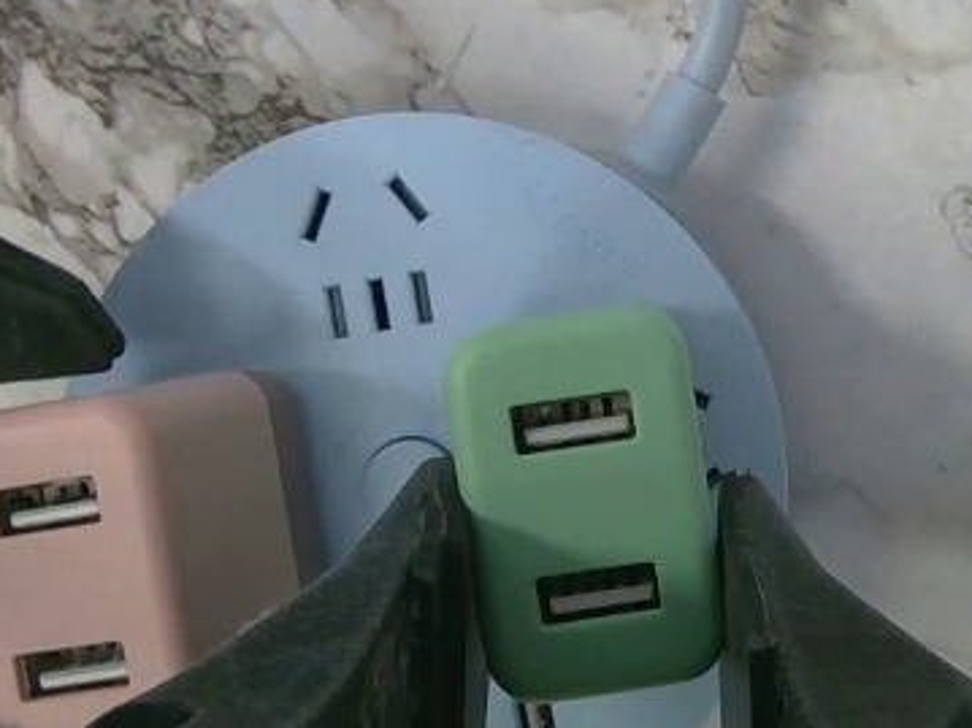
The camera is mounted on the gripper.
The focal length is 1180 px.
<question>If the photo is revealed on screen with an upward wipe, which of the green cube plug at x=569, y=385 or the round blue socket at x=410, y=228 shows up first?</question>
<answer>The green cube plug.</answer>
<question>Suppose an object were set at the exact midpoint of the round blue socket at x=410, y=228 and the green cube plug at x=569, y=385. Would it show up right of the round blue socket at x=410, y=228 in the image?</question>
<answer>Yes.</answer>
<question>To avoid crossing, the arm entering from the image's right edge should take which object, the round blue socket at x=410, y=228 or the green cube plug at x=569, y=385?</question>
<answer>The green cube plug.</answer>
